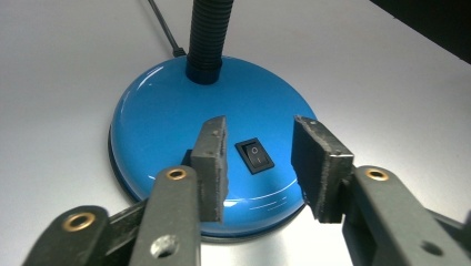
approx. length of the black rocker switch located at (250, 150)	0.8 in
